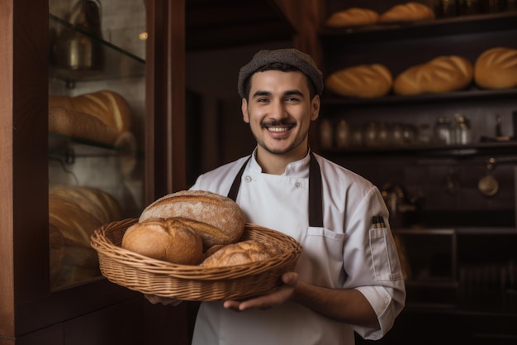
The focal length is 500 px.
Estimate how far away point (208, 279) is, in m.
0.91
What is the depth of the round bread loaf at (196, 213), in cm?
115.2
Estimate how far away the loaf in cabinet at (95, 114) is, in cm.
141.6
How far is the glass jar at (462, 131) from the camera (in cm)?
293.9
